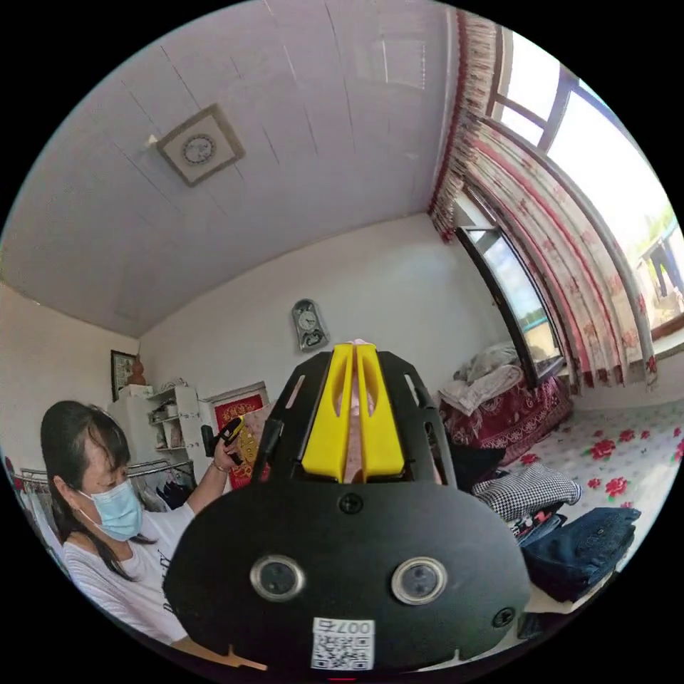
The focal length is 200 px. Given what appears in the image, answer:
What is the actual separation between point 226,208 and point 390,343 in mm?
2016

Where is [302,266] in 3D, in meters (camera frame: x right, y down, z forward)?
(-0.477, -0.933, 2.165)

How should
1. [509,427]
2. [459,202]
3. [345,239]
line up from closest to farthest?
1. [509,427]
2. [459,202]
3. [345,239]

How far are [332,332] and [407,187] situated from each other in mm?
1822

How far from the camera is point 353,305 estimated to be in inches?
80.17

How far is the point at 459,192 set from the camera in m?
1.500

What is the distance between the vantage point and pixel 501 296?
53.78 inches

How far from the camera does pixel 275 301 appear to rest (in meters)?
2.142

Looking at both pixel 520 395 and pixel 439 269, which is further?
pixel 439 269

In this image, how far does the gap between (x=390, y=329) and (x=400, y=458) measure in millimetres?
1967

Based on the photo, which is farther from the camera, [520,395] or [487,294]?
[487,294]

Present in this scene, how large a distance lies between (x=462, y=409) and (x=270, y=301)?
221.1 cm

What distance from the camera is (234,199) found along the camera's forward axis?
128.7 cm

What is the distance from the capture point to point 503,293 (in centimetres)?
135.7

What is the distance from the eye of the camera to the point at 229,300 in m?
2.220

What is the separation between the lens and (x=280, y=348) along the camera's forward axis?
207.0cm

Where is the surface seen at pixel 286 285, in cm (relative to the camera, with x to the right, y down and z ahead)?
(-65.6, -71.0, 215.1)
